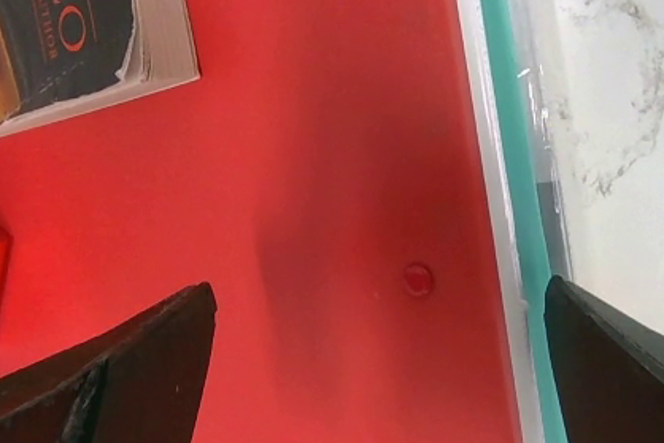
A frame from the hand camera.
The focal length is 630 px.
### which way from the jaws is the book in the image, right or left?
left

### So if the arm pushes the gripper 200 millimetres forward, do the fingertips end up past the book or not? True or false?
true

